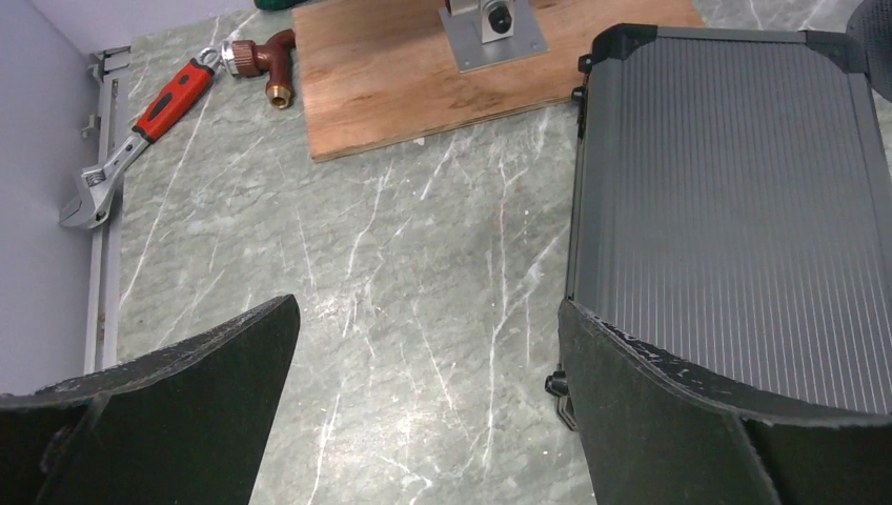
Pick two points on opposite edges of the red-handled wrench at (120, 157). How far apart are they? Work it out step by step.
Real span ≈ 24.7 cm
Edge pixels: (68, 227), (205, 48)
Span in pixels = √((205 − 68)² + (227 − 48)²) = 225 px
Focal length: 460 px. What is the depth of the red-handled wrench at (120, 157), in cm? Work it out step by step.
Distance from the camera = focal length × real span / span in pixels = 460 × 24.7 / 225 = 50.5 cm
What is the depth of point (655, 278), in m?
0.295
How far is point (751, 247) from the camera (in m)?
0.297
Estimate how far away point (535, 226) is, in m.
0.422
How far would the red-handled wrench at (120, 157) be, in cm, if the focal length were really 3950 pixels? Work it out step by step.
Distance from the camera = focal length × real span / span in pixels = 3950 × 24.7 / 225 = 433.6 cm
